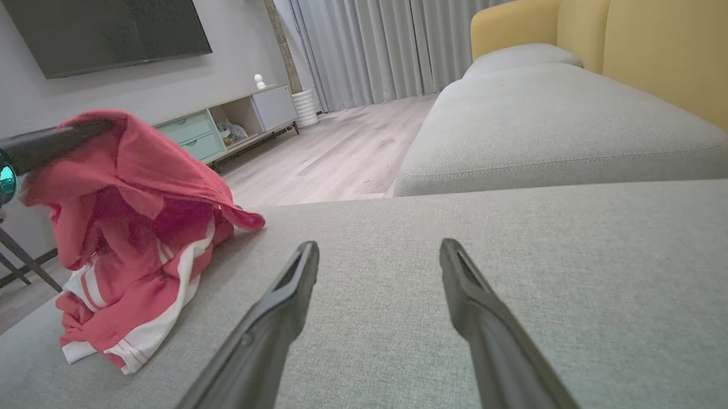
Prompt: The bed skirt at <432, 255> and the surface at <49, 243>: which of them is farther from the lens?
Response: not in frame

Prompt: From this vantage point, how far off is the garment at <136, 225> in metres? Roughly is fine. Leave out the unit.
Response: 0.31

